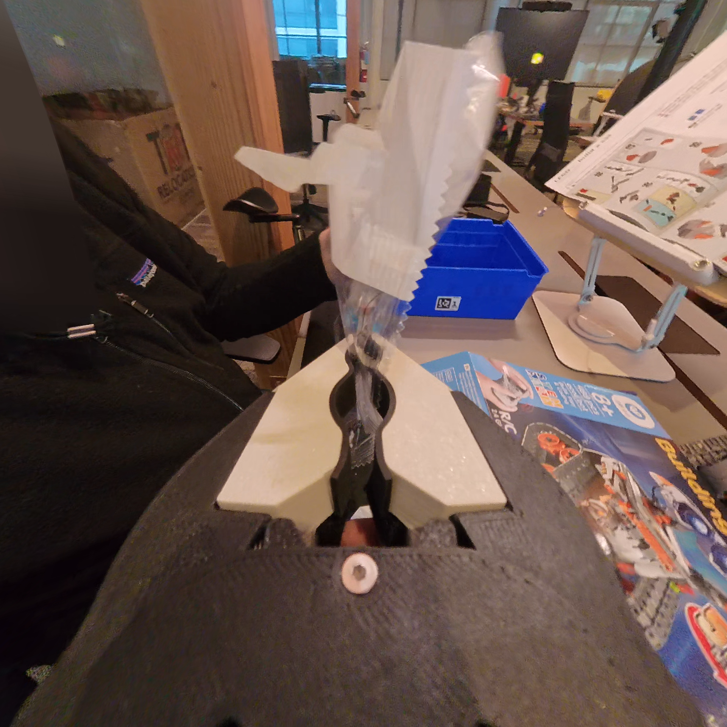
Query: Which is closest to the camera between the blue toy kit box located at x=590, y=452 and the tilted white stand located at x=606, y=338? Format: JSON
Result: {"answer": "blue toy kit box"}
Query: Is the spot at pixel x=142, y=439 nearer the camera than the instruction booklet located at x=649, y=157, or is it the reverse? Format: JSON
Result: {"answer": "spot at pixel x=142, y=439"}
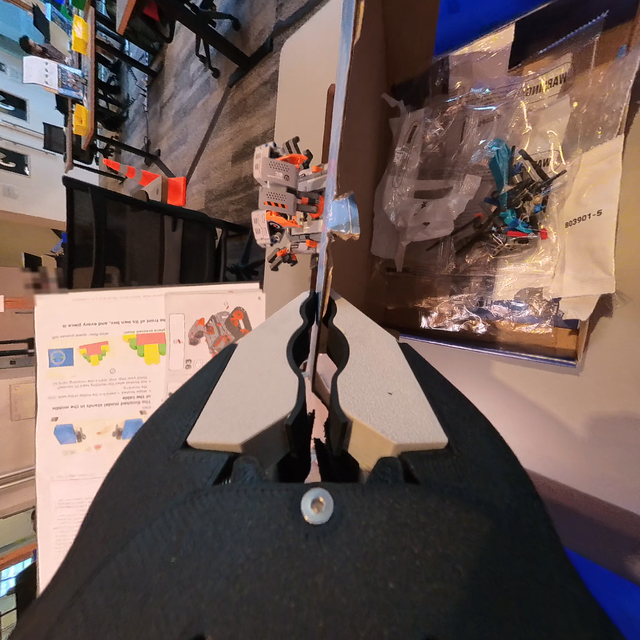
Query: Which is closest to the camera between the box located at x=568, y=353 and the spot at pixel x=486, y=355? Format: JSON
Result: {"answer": "box located at x=568, y=353"}
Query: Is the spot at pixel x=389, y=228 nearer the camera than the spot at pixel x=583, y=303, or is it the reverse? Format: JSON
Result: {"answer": "spot at pixel x=583, y=303"}
